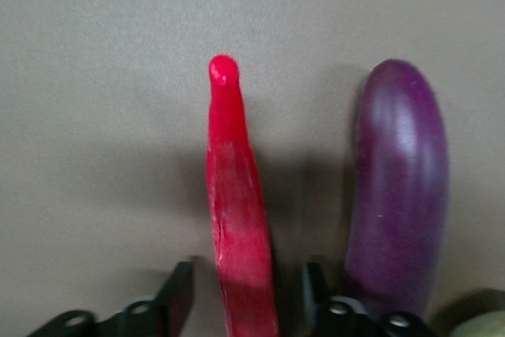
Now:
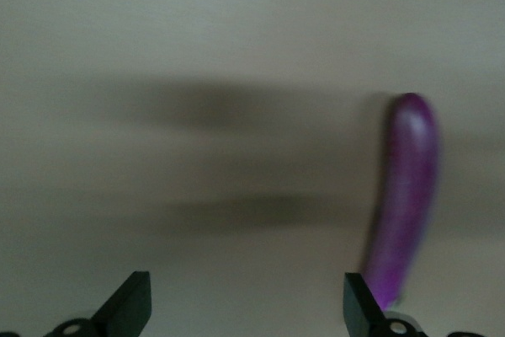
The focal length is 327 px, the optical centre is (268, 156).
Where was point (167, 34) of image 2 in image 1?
out of view
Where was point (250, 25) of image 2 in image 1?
out of view
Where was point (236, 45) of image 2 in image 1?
out of view
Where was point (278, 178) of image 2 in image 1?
[166, 194]
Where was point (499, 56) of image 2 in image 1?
out of view
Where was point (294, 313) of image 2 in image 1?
out of view
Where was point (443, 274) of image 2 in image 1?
out of view
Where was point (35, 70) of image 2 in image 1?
out of view
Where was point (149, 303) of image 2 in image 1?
on the gripper
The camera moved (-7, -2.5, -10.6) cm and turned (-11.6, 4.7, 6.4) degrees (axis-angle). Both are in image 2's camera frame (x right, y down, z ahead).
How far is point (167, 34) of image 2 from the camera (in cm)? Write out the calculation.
Same point in image 1: out of view, so can't triangulate
Depth ~ 21.1 cm
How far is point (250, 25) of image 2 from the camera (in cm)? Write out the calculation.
Same point in image 1: out of view, so can't triangulate
Depth ~ 22.0 cm
